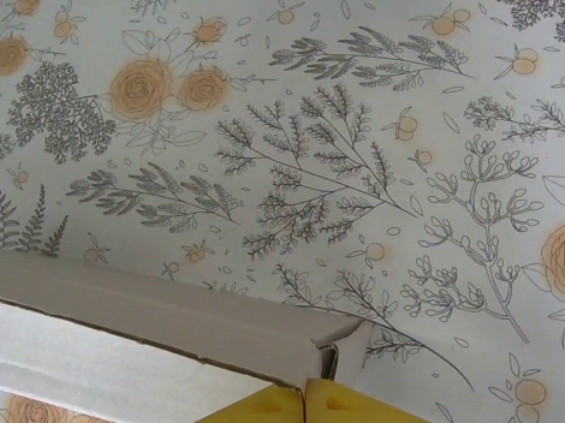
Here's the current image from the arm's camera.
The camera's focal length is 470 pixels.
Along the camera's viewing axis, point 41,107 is 31 centimetres out.
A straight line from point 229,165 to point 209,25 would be 9 centimetres long.
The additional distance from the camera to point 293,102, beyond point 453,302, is 5 centimetres.
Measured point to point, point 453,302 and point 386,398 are 6 centimetres apart.
